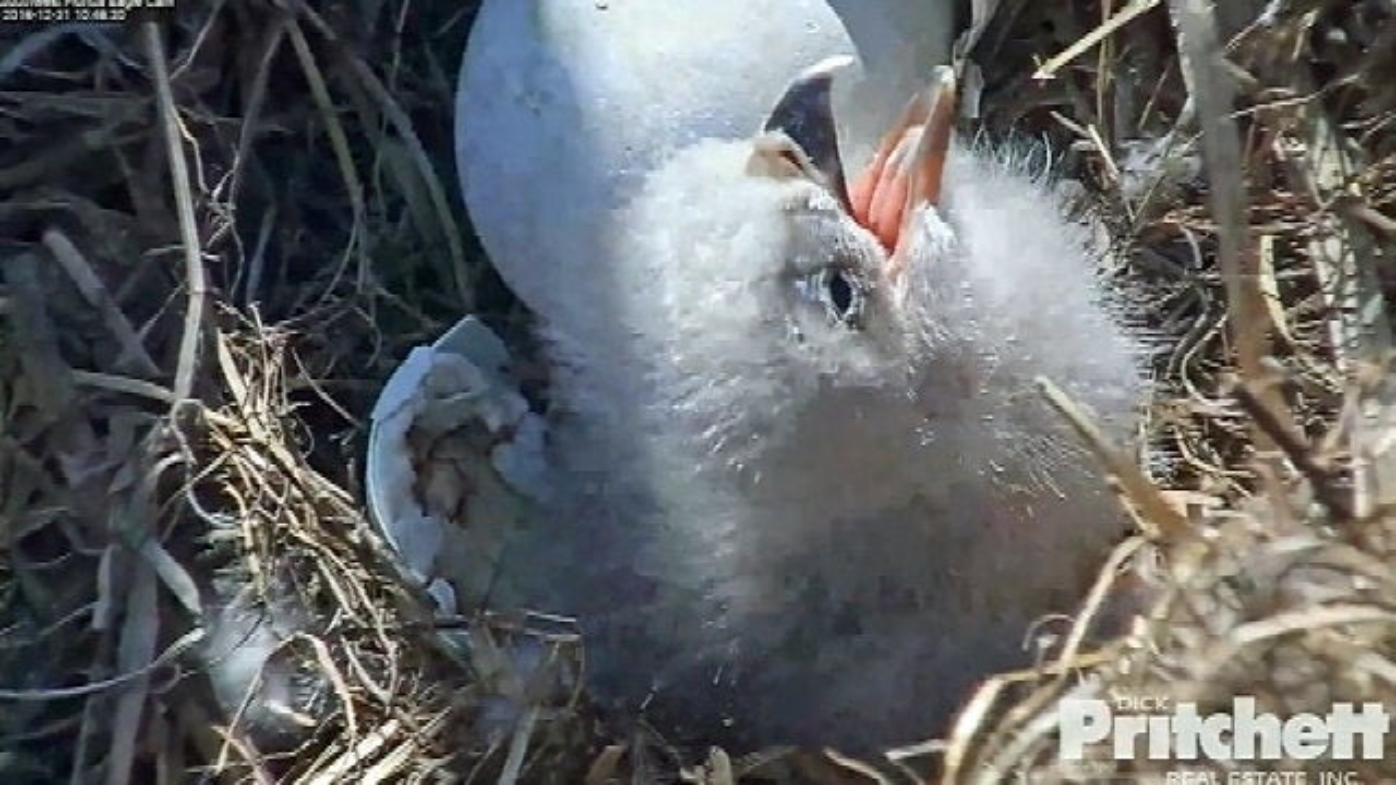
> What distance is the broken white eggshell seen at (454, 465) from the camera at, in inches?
About 18.7 inches.
